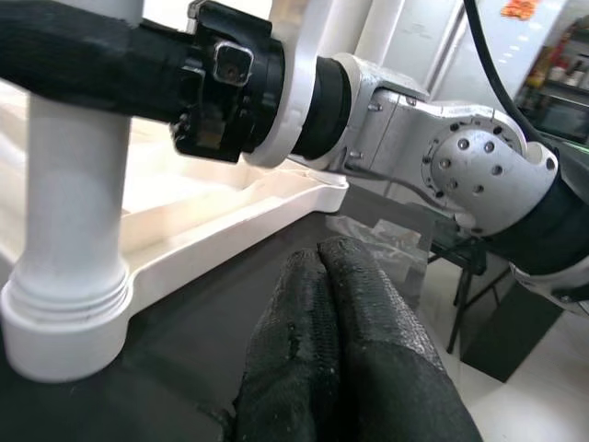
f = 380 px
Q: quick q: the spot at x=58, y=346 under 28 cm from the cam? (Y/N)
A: Y.
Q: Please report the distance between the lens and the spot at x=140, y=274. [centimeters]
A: I'd say 23.3 cm.
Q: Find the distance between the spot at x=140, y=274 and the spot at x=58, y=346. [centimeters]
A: They're about 5.7 cm apart.
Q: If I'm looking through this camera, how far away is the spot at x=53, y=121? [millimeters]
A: Estimated at 150 mm.
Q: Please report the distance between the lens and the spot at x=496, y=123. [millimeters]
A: I'd estimate 176 mm.
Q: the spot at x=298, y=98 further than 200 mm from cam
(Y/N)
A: N.
